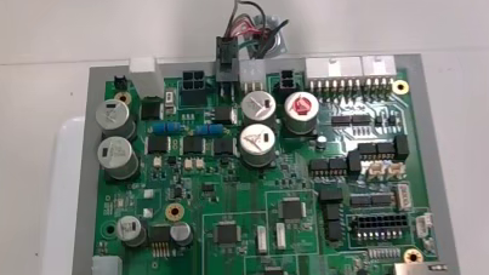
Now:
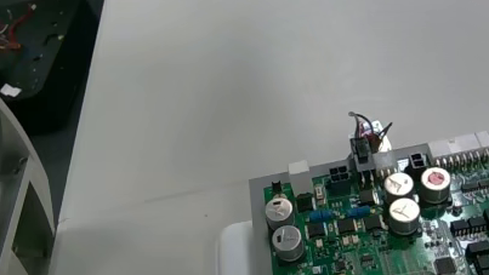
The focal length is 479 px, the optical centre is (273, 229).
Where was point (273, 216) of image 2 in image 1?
[103, 122]
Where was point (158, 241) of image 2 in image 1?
[7, 117]
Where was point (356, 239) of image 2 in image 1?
[200, 163]
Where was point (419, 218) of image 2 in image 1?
[274, 150]
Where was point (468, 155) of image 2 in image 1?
[347, 82]
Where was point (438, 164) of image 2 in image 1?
[311, 87]
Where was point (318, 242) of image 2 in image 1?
[156, 161]
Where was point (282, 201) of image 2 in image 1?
[117, 104]
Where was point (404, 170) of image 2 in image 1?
[272, 88]
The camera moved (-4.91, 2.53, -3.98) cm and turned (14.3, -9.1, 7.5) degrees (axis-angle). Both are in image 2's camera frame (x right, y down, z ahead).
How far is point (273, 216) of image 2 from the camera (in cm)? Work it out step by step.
Same point in image 1: (103, 122)
Lens distortion: small
Without the rotation = (103, 122) rotated by (-14.3, 9.1, -7.5) degrees = (183, 262)
Parallax in x = 183 - 273 = -90 px
Pixels from centre = 183 - 273 = -90 px
Depth = (focal length * move right - pixels from centre * move ahead) / parallax = (479 * (-4.91) - (-90) * (-3.98)) / (-90) = (-2351.89 - 358.2) / (-90) = -2710.09 / (-90) = 30.1 cm
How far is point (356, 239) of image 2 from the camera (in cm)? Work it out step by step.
Same point in image 1: (200, 163)
Lens distortion: small
Without the rotation = (200, 163) rotated by (-14.3, 9.1, -7.5) degrees = (277, 288)
Parallax in x = 277 - 356 = -79 px
Pixels from centre = 277 - 273 = 4 px
Depth = (focal length * move right - pixels from centre * move ahead) / parallax = (479 * (-4.91) - 4 * (-3.98)) / (-79) = (-2351.89 - (-15.92)) / (-79) = -2335.97 / (-79) = 29.6 cm
